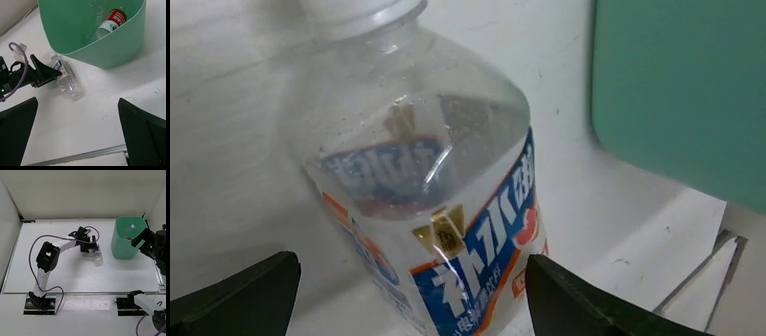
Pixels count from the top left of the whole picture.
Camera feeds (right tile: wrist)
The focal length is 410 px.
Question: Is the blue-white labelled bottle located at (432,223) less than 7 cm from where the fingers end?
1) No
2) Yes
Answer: 2

